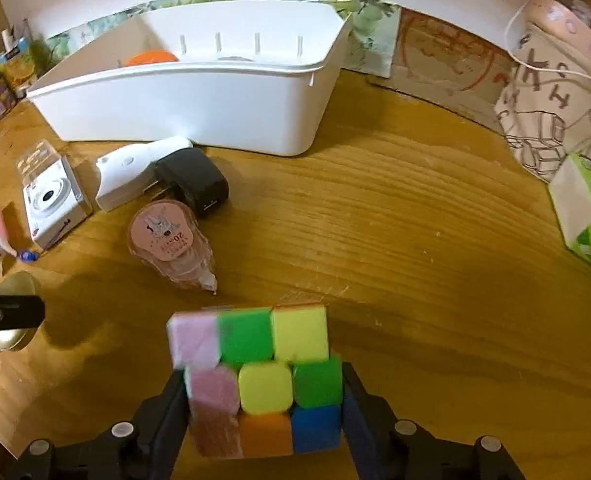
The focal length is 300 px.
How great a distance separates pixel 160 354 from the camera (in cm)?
15.2

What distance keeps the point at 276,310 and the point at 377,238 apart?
122 millimetres

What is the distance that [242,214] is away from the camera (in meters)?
0.208

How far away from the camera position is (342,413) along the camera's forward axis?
92 mm

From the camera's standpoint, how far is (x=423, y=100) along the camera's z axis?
323mm

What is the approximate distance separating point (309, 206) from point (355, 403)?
0.151 metres

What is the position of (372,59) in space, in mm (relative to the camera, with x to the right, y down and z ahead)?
(112, -257, 362)

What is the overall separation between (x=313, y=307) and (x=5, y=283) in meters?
0.189

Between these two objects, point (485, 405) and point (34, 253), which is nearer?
point (485, 405)

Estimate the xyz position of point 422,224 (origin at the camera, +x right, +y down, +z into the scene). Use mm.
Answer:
(95, -14, 213)

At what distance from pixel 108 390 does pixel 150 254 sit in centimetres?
8.8

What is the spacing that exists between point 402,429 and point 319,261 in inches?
5.09

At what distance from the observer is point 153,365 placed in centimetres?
14.8

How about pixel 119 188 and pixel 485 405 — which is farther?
pixel 119 188

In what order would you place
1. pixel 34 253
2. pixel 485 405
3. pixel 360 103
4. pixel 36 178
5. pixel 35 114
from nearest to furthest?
pixel 485 405 → pixel 34 253 → pixel 36 178 → pixel 360 103 → pixel 35 114

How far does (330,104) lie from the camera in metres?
0.294

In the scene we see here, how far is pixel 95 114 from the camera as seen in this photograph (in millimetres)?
225

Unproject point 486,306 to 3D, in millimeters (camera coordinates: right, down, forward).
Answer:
(136, 40, 180)

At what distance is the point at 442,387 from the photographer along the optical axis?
149 millimetres

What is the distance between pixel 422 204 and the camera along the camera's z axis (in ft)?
0.735

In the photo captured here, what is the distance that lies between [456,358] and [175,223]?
19.6 cm

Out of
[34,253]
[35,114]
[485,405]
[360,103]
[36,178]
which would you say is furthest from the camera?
[35,114]
